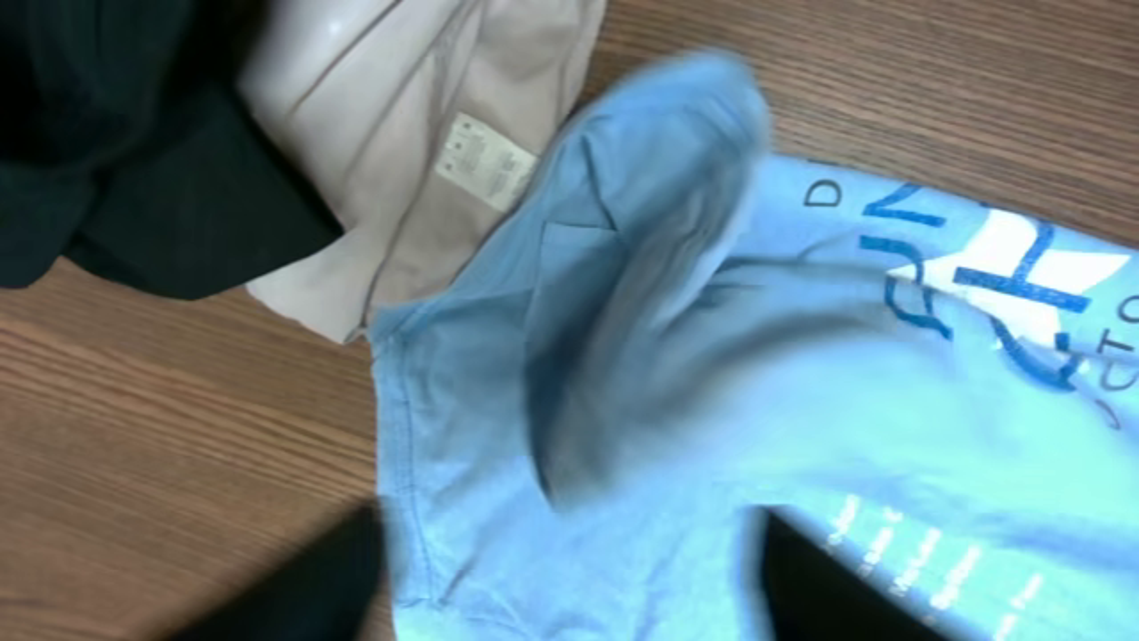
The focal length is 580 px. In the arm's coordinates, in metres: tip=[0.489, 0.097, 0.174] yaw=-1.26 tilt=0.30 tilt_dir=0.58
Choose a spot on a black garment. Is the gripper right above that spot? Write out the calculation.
Black garment: pixel (152, 189)
Where the gripper would land: (600, 332)
Gap right in the image ≈ -0.120 m
Gap up in the image ≈ 0.058 m
Image right, in the arm's axes = (cos(yaw), sin(yaw)) = (cos(-1.26), sin(-1.26)) = (0.306, -0.952)
Image up, in the arm's axes = (-sin(yaw), cos(yaw)) = (0.952, 0.306)
Move = gap right × image right + gap up × image up = -0.120 × (0.306, -0.952) + 0.058 × (0.952, 0.306) = (0.018, 0.132) m
Target = tip + move = (0.489, 0.097) + (0.018, 0.132) = (0.507, 0.229) m
Distance to move = √(0.018² + 0.132²) = 0.133 m
Lined up (within 0.02 m)? 0.133 ≥ 0.02, so no
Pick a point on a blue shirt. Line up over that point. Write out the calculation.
Blue shirt: pixel (744, 328)
Where the gripper would land: (600, 332)
Gap right in the image ≈ 0.066 m
Gap up in the image ≈ 0.002 m
Image right, in the arm's axes = (cos(yaw), sin(yaw)) = (cos(-1.26), sin(-1.26)) = (0.306, -0.952)
Image up, in the arm's axes = (-sin(yaw), cos(yaw)) = (0.952, 0.306)
Move = gap right × image right + gap up × image up = 0.066 × (0.306, -0.952) + 0.002 × (0.952, 0.306) = (0.022, -0.062) m
Target = tip + move = (0.489, 0.097) + (0.022, -0.062) = (0.511, 0.035) m
Distance to move = √(0.022² + (-0.062)²) = 0.066 m
Already lined up (within 0.02 m)? 0.066 ≥ 0.02, so no
